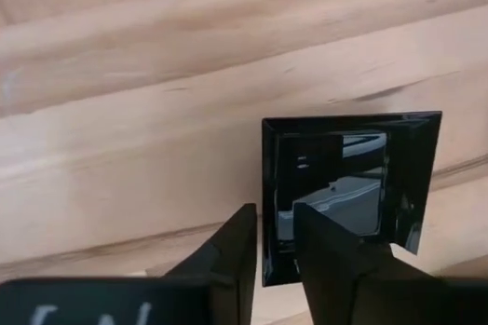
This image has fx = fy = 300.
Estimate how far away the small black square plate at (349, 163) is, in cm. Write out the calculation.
Actual size ≈ 5.9 cm
Opposite edges: (263, 199), (426, 198)
Size in pixels = sqrt((426 - 263)^2 + (199 - 198)^2) = 163 px
Depth = focal length * actual size / size in pixels = 300 * 5.9 / 163 = 10.9 cm
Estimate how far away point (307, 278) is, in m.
0.09
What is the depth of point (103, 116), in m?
0.10
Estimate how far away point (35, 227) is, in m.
0.10
